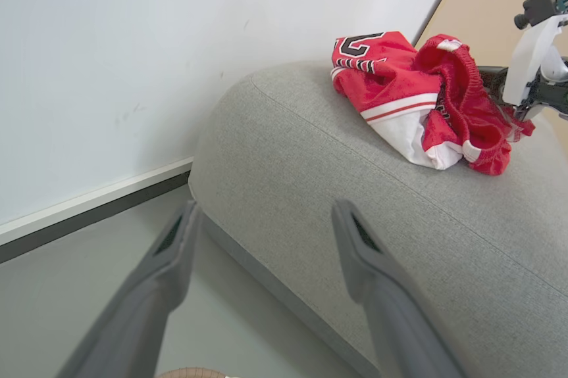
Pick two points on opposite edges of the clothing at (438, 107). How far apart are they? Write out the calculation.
Physical size: about 24.6 cm
Endpoints: (370, 34), (500, 173)
Size in the image = sqrt((500 - 370)^2 + (173 - 34)^2) = 190 px
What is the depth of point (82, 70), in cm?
39.0
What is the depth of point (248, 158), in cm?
43.7
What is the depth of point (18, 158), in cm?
39.3
